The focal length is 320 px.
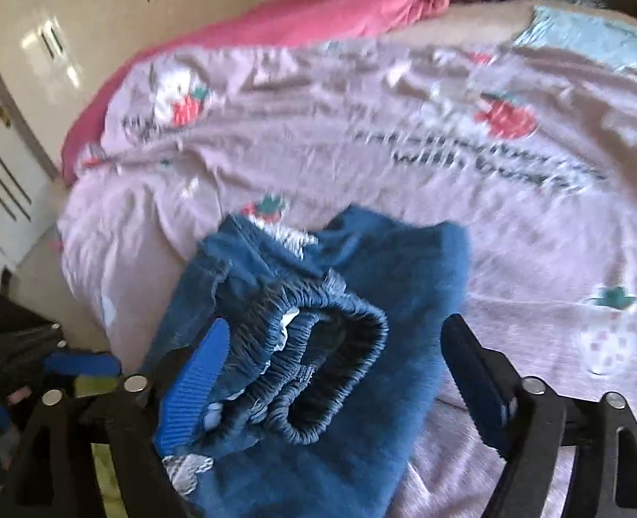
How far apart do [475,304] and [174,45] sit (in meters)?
0.906

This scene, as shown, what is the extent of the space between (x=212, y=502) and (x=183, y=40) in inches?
38.93

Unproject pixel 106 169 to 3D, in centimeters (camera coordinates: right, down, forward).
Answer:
(-45.5, -18.3, 55.8)

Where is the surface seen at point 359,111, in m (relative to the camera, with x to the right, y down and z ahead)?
(0.051, -0.185, 0.371)

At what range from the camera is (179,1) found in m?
1.628

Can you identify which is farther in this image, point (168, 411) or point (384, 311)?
point (384, 311)

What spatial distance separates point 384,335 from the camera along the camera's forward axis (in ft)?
0.511

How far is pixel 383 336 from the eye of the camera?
155 millimetres

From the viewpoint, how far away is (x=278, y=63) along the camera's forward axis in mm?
554

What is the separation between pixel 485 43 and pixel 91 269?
2.716ft

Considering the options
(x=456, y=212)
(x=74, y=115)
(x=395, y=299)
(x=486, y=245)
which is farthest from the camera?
(x=74, y=115)

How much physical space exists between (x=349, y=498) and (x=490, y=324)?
12.4 centimetres

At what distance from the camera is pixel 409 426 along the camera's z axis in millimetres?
140

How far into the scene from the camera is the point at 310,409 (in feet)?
0.475

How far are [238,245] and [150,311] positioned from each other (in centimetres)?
14.6

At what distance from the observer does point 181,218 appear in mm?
342

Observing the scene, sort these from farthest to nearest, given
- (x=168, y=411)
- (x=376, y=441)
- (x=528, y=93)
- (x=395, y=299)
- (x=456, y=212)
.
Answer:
(x=528, y=93) > (x=456, y=212) > (x=395, y=299) > (x=376, y=441) > (x=168, y=411)

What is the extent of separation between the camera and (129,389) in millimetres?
72

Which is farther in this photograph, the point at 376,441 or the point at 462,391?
the point at 376,441

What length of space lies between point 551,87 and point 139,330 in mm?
555

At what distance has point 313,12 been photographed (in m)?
0.675

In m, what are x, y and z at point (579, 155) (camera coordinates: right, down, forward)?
(0.256, -0.097, 0.225)

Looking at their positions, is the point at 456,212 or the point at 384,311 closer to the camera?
the point at 384,311
